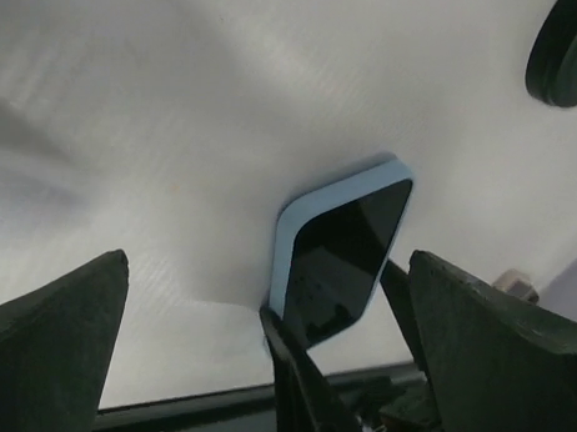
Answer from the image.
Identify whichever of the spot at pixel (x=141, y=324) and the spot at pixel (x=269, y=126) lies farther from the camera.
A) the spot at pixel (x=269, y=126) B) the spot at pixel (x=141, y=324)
B

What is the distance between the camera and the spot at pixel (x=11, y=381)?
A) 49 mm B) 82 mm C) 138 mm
B

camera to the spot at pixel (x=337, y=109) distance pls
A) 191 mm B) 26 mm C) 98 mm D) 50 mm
A

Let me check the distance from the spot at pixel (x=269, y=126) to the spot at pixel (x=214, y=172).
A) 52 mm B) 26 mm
B

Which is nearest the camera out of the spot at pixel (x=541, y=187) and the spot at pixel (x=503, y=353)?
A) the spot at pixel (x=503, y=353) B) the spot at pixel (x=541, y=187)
A

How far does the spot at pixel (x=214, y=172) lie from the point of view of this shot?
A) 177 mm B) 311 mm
A

